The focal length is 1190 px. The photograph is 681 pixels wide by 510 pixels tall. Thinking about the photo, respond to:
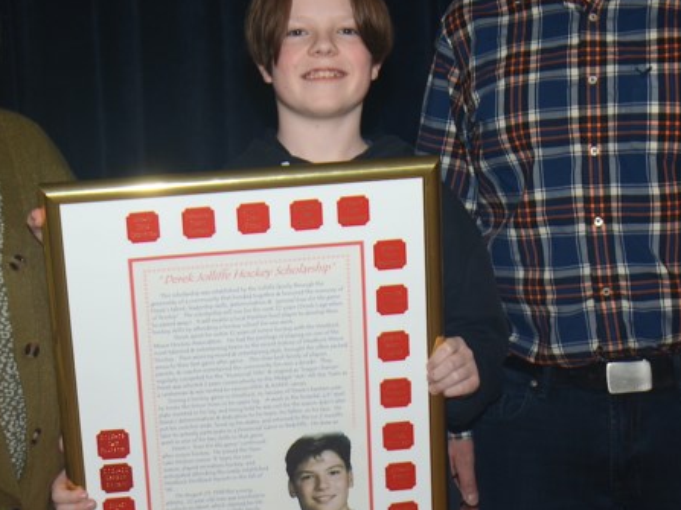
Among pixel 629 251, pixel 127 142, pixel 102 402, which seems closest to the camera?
pixel 102 402

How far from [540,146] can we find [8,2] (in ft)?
5.11

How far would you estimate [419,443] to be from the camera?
75.5 inches

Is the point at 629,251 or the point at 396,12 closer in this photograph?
the point at 629,251

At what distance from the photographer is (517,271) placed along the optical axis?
7.17ft

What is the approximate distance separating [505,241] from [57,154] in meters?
0.83

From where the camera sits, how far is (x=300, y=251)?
1.81 meters

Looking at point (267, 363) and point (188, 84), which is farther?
point (188, 84)

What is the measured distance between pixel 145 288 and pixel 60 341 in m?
0.15

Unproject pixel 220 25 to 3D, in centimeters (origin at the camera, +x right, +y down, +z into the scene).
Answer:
(-32, -61, 313)

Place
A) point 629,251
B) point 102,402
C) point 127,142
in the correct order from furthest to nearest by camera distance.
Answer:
point 127,142
point 629,251
point 102,402

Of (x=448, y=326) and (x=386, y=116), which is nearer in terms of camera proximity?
(x=448, y=326)

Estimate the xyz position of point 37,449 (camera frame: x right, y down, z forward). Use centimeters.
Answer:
(-48, 31, 187)

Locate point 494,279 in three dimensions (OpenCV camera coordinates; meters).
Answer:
(0.26, 0.04, 2.08)

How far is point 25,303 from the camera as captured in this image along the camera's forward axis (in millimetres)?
1836

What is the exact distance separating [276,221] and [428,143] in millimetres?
590

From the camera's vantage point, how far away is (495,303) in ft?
6.67

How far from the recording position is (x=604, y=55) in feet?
7.02

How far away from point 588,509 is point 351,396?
1.88ft

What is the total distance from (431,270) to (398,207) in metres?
0.11

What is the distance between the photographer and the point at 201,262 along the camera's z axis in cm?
179

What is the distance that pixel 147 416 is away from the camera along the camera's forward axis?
1.83 meters

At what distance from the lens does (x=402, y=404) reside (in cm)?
189
